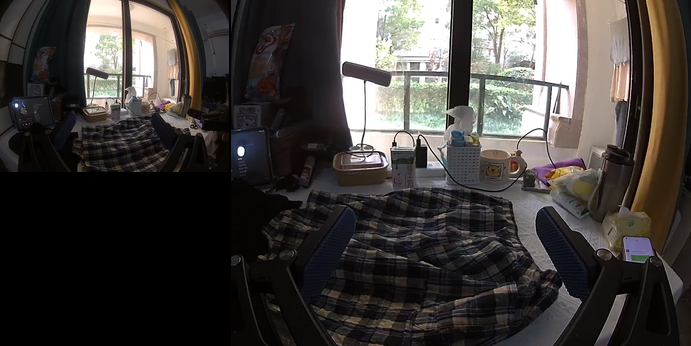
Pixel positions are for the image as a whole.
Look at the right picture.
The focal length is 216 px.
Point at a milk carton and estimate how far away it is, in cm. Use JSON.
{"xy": [403, 167], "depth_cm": 57.4}
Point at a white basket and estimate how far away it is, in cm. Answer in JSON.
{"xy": [464, 161], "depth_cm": 59.3}
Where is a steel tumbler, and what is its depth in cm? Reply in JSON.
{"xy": [613, 182], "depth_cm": 35.4}
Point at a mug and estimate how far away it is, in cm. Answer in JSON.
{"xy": [497, 167], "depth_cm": 59.9}
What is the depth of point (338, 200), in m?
0.46
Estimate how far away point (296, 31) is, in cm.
58.5
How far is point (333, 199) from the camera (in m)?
0.45
